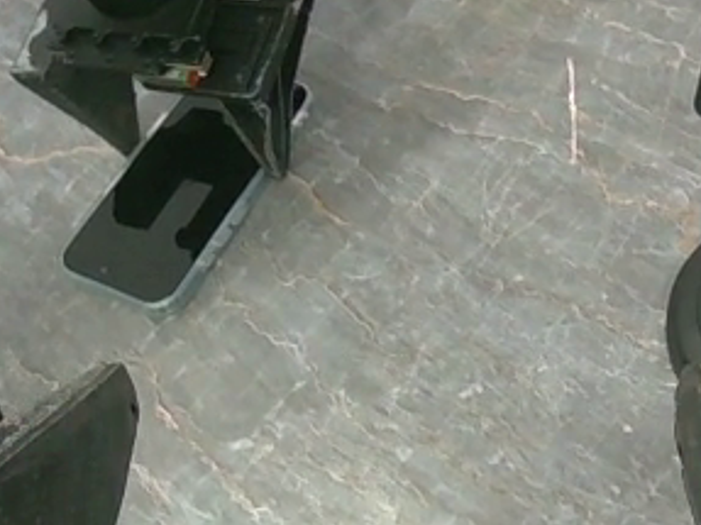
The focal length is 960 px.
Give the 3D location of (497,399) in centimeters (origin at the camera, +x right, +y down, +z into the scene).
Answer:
(6.3, 5.8, 40.5)

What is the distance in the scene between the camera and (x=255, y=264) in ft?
1.542

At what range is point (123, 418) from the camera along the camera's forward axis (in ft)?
0.483

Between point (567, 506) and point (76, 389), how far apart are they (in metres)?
0.282

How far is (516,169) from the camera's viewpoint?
46.5 cm

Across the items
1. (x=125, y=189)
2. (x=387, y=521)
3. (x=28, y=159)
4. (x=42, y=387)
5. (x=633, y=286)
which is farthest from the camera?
(x=28, y=159)

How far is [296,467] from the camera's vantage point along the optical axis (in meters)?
0.410

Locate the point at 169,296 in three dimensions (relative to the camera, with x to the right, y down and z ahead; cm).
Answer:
(-8.5, 1.6, 46.1)

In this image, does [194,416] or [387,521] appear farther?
[194,416]

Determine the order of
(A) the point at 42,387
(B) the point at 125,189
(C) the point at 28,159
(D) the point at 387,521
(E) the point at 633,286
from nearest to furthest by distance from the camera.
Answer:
(D) the point at 387,521, (E) the point at 633,286, (A) the point at 42,387, (B) the point at 125,189, (C) the point at 28,159

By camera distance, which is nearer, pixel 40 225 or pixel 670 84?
pixel 670 84

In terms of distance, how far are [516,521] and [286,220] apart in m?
0.188

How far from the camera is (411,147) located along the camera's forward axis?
1.595 feet

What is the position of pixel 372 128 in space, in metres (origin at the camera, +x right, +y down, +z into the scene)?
(0.012, -0.070, 0.499)

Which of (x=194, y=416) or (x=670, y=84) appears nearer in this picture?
(x=194, y=416)

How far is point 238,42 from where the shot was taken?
0.422m

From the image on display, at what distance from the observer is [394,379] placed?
0.421 m

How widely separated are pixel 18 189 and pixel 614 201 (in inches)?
12.49

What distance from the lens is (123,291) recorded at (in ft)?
1.537

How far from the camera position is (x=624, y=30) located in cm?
49.6

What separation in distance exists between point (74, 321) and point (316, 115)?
16.2 cm

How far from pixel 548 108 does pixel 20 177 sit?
0.288m

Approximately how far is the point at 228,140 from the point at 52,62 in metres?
0.094
